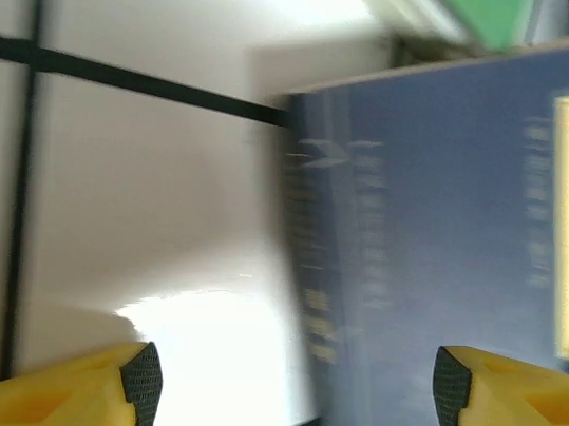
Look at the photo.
The distance between the lens and pixel [61, 99] is 7.5 cm.
Along the camera's viewing axis, pixel [296, 60] is 10.7 cm out.
In this image, the depth of pixel [234, 359] is roughly 11.6 cm.
Pixel [214, 249] is at a depth of 10.4 cm.
Measured from the camera, pixel [509, 347] is 13.8 cm away.
The actual distance between pixel [509, 347] and pixel [214, 249] is close to 10.5 cm.
Pixel [48, 43] has a depth from the camera of 7.2 cm.
